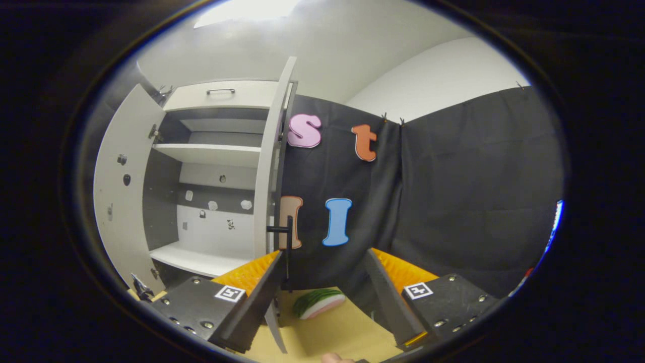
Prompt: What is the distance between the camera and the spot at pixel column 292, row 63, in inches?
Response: Maybe 8.3 in.

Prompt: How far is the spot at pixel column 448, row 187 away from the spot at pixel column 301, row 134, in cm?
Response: ~83.9 cm

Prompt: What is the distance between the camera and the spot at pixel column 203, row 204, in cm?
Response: Depth: 57.9 cm.

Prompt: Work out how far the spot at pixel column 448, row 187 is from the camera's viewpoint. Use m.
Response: About 0.664 m from the camera.

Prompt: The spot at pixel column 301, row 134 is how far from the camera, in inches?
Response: Its depth is about 31.0 in.

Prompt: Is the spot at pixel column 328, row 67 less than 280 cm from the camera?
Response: Yes

